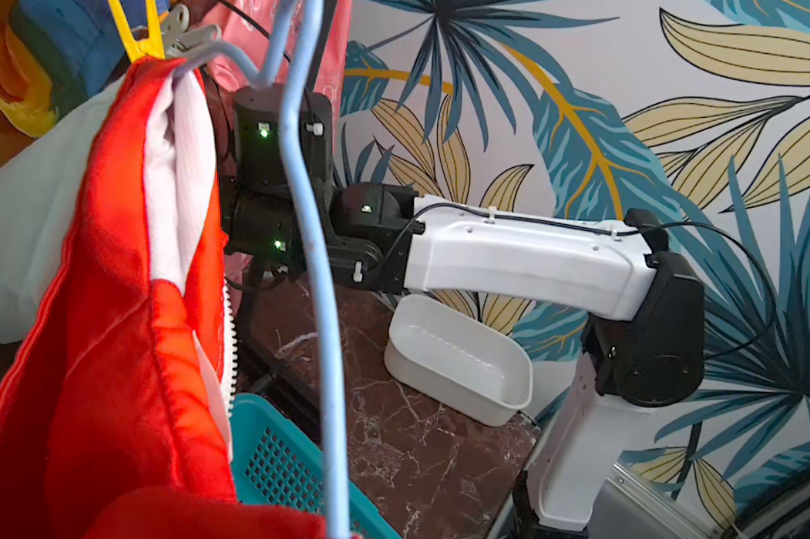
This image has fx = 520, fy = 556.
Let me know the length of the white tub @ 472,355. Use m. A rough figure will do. 0.26 m
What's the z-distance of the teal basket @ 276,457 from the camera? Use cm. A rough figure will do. 61 cm
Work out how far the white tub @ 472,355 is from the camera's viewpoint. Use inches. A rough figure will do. 37 in
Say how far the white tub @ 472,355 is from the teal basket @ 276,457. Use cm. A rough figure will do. 46 cm
